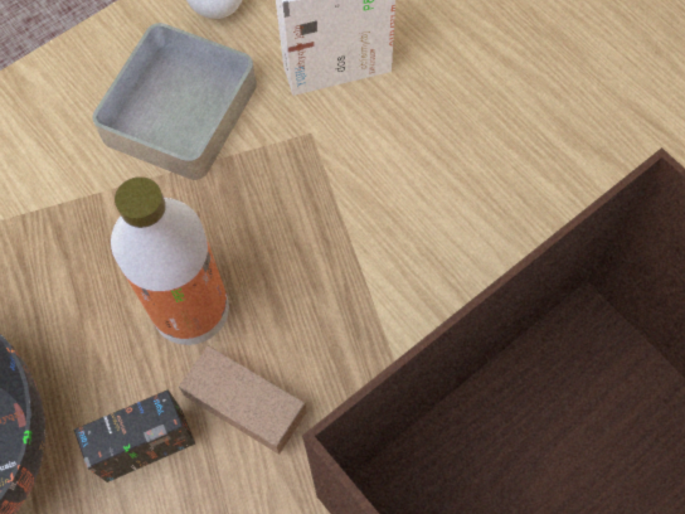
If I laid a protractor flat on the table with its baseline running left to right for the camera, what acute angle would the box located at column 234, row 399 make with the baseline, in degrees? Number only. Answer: 32
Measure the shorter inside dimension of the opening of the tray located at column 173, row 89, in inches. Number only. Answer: 3.9
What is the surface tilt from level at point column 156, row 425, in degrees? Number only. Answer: 0
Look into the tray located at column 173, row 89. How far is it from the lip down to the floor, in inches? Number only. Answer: 1.1
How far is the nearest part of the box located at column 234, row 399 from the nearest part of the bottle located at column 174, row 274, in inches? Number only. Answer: 0.6
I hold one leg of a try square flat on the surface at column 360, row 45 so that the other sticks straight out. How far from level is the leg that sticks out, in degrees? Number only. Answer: 0
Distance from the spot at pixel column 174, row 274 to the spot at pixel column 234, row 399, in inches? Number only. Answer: 4.9
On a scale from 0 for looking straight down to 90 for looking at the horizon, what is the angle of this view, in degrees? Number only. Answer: 25
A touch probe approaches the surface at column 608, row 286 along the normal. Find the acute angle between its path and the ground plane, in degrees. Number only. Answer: 0
